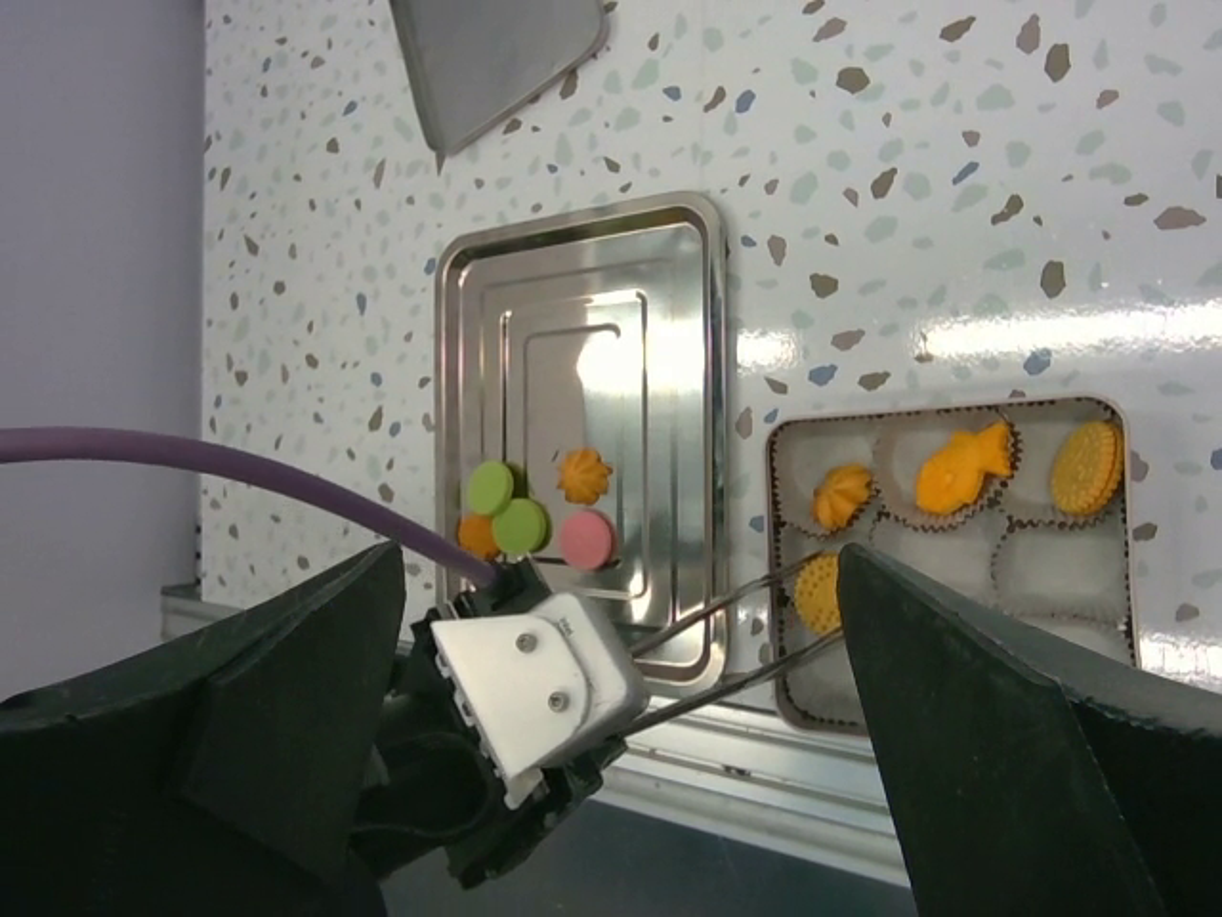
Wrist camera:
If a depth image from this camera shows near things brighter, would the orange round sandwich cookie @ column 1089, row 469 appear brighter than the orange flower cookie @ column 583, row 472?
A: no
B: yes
B
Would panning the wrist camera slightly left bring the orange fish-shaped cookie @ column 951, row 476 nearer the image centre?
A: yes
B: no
B
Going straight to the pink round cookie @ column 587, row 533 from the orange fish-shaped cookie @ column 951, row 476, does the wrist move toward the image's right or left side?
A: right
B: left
B
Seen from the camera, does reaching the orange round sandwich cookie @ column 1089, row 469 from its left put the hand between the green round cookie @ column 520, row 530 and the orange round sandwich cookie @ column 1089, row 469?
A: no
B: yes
B
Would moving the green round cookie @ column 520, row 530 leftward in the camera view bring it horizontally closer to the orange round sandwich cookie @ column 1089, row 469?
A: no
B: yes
A
